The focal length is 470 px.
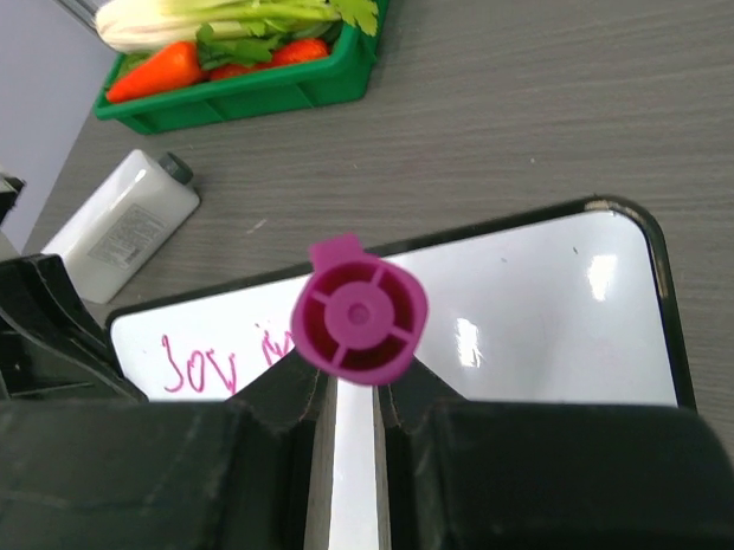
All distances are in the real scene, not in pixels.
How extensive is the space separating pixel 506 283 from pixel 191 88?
1.387 feet

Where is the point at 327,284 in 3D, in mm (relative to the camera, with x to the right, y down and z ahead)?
(-5, 1, 62)

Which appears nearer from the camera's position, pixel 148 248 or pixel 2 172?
pixel 2 172

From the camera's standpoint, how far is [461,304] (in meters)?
0.191

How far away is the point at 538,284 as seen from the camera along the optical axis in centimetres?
17.8

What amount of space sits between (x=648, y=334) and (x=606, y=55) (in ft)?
0.875

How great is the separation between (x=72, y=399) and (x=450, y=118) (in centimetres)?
34.2

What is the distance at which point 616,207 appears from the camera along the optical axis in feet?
0.535

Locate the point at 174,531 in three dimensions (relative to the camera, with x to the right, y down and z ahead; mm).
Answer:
(-12, 16, 29)

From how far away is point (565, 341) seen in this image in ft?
0.585

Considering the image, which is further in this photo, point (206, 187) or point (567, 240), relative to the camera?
point (206, 187)

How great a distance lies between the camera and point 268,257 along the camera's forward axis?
42.6cm

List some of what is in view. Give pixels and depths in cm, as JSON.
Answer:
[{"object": "pink marker", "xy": [360, 323], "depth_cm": 6.0}, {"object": "small white bottle", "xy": [120, 224], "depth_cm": 45.6}, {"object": "whiteboard", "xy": [541, 332], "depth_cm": 18.1}]

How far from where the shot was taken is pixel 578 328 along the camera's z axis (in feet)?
0.577

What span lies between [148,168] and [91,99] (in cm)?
43.2

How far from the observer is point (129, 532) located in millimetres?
29

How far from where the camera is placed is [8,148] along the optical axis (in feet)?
2.162

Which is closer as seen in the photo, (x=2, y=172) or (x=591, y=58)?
(x=2, y=172)
